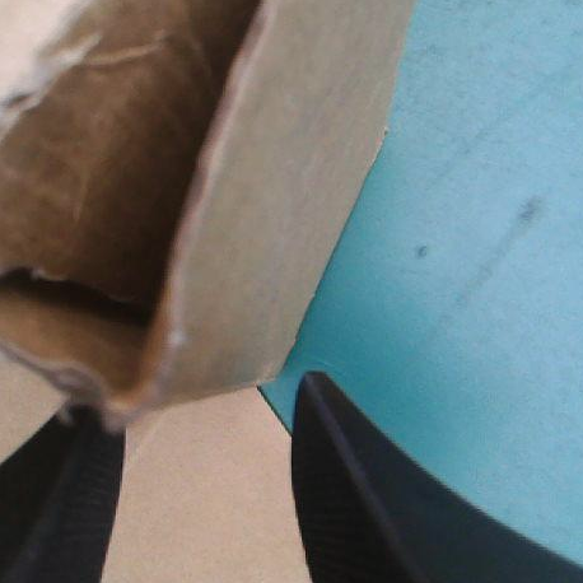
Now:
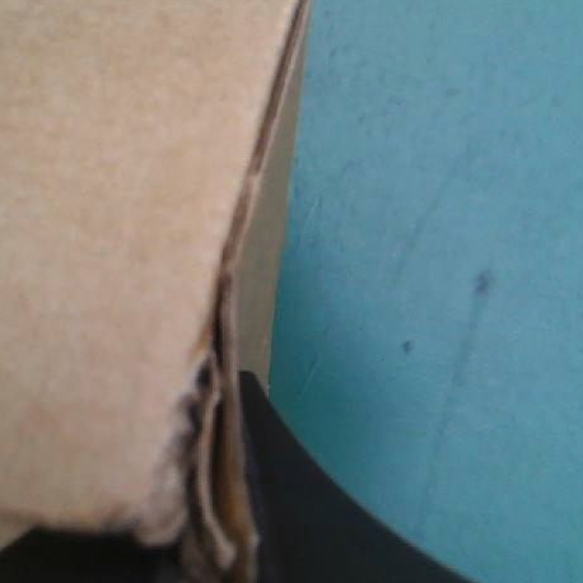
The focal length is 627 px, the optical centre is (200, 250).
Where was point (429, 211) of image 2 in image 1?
[499, 121]
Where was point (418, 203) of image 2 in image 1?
[491, 108]
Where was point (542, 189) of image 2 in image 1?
out of view
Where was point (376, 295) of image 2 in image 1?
[409, 191]
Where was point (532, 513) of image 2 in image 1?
[490, 455]
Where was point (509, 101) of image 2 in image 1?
out of view
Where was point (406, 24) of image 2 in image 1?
out of view
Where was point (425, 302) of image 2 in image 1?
[459, 212]
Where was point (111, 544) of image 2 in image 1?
on the gripper
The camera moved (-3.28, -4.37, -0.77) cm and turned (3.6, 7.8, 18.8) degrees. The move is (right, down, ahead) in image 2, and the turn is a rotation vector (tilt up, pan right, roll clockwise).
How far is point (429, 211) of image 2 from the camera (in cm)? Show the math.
Match in image 1: (499, 121)
Lens distortion: small
Corrected for the turn = (499, 121) rotated by (-3.6, -7.8, -18.8) degrees = (351, 96)
Parallax in y = 96 − 211 = -115 px
Pixels from centre = 96 − 250 = -154 px
Depth = (focal length × move down − pixels from centre × move ahead) ÷ parallax = (627 × (-4.37) − (-154) × (-0.77)) ÷ (-115) = (-2739.99 − 118.58) ÷ (-115) = -2858.57 ÷ (-115) = 24.9 cm
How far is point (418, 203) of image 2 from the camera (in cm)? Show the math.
Match in image 1: (491, 108)
Lens distortion: small
Corrected for the turn = (491, 108) rotated by (-3.6, -7.8, -18.8) degrees = (340, 87)
Parallax in y = 87 − 203 = -116 px
Pixels from centre = 87 − 250 = -163 px
Depth = (focal length × move down − pixels from centre × move ahead) ÷ parallax = (627 × (-4.37) − (-163) × (-0.77)) ÷ (-116) = (-2739.99 − 125.51) ÷ (-116) = -2865.5 ÷ (-116) = 24.7 cm
